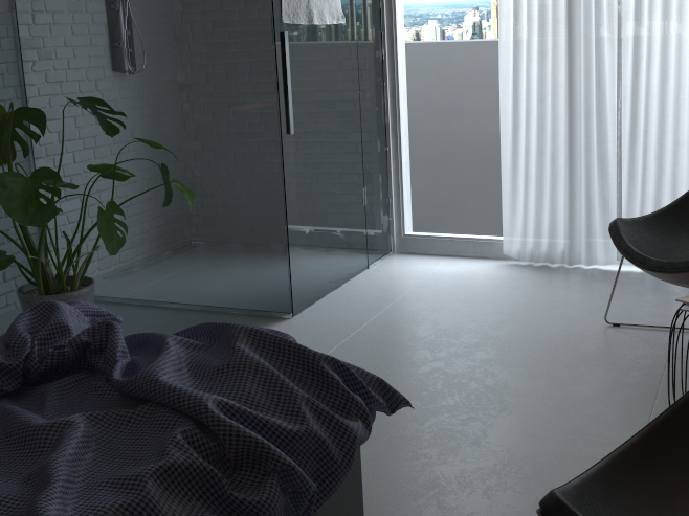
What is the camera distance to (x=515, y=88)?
461cm

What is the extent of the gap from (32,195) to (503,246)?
8.34 ft

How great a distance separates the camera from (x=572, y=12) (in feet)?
14.5

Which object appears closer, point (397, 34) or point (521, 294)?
point (521, 294)

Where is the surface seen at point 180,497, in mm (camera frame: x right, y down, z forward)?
(-279, 410, 1644)

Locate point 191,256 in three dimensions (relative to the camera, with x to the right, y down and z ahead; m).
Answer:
(-0.71, -0.01, 4.39)

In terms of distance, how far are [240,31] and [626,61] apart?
188cm

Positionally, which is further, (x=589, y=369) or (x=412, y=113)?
(x=412, y=113)

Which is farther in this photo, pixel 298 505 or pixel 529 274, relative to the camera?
pixel 529 274

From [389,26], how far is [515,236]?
132cm

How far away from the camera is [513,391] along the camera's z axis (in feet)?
10.7

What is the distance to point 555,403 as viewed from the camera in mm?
3145

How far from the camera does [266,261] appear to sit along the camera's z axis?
4.22 meters

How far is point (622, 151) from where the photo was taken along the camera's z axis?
14.8 ft

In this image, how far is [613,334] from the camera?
376 centimetres

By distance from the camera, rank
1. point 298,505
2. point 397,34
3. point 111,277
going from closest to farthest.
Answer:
point 298,505 → point 111,277 → point 397,34

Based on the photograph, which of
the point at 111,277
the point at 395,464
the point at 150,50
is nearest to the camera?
the point at 395,464

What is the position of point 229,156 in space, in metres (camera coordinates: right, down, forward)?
(-0.51, -0.46, 4.16)

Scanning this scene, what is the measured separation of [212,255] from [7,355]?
2185mm

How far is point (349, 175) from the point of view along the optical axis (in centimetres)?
468

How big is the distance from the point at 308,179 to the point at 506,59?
1252 mm

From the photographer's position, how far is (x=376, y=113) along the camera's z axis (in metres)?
4.94

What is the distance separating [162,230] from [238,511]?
2.87 metres
